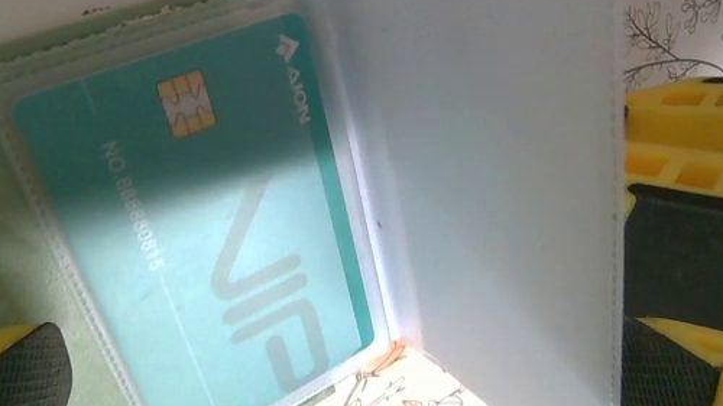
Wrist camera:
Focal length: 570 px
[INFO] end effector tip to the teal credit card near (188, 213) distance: 0.042 m
